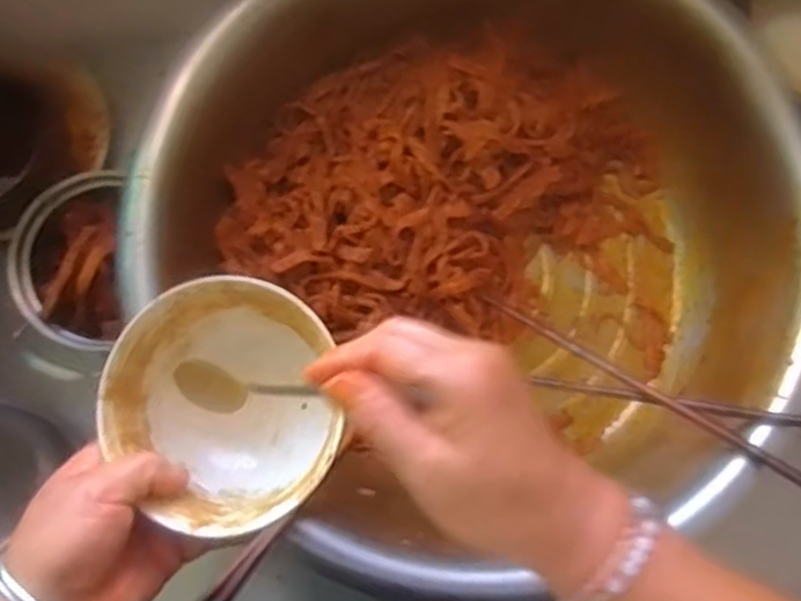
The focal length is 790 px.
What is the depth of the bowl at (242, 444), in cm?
43.9
